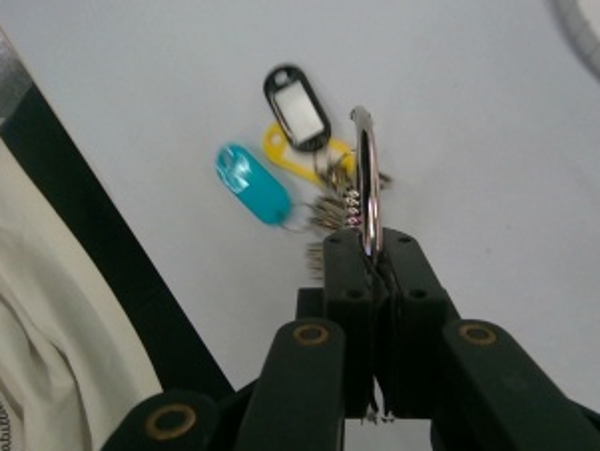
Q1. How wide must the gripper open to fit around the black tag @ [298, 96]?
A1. Best guess: 2 cm.

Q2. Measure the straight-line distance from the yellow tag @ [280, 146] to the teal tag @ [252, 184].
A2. Estimated: 2 cm.

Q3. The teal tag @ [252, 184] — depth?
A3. 21 cm.

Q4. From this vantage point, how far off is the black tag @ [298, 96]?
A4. Depth: 21 cm.

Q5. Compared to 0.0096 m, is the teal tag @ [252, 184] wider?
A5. Yes

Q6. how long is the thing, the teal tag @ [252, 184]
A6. About 5 cm.

